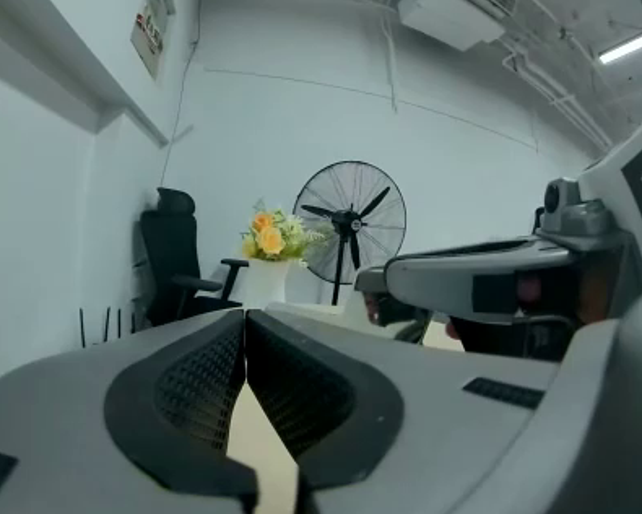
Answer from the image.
Depth-wise, of point (96, 26) and point (116, 132), the nearer is point (96, 26).
Depth-wise, of point (446, 230) and point (239, 252), the nearer is point (239, 252).
Depth-wise, of point (39, 109) and point (350, 18), the nearer is point (39, 109).
